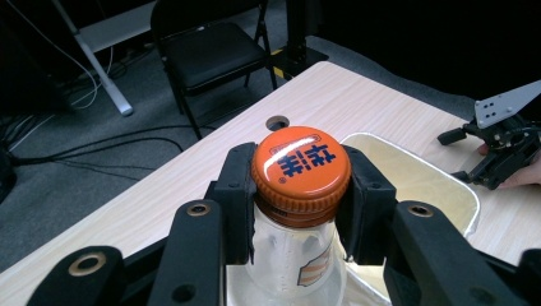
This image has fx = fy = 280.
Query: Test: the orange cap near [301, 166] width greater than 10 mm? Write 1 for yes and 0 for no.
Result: 1
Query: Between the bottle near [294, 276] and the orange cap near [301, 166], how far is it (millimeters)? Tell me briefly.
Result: That's roughly 41 mm.
